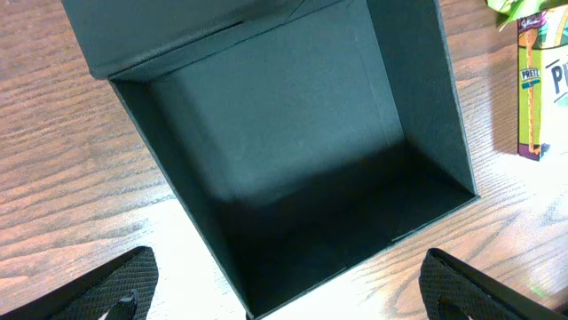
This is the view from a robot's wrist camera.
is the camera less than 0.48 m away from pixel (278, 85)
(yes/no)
yes

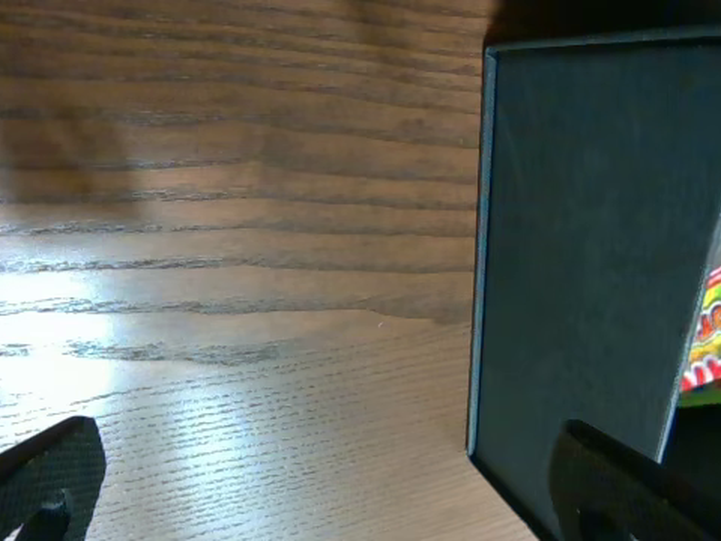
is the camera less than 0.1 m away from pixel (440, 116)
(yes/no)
no

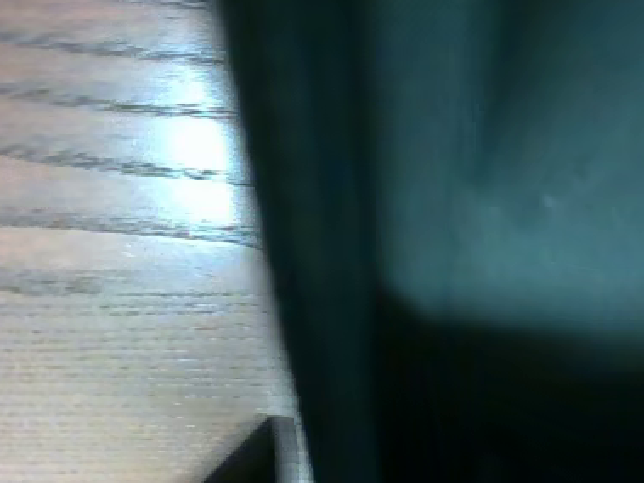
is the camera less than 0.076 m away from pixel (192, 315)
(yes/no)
no

